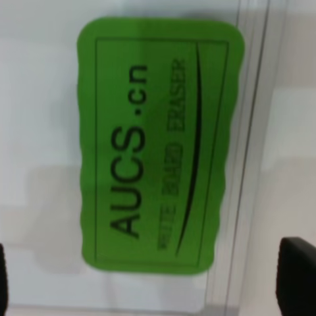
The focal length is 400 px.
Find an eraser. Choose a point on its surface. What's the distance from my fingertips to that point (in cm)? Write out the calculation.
Where the fingertips would meet: at (138, 258), depth ≈ 12.0 cm
Eraser: at (158, 145), depth ≈ 17.0 cm
Ahead = object depth − fingertip depth = 17.0 − 12.0 = 5.0 cm
Right of the fingertips ≈ 1.0 cm
Down from the fingertips ≈ -3.5 cm
Straight-line distance = √(ahead² + right² + down²) = √(5.0² + 1.0² + (-3.5)²) = 6.2 cm
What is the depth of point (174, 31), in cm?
15.5
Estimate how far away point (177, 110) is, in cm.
16.5
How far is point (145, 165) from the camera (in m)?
0.17
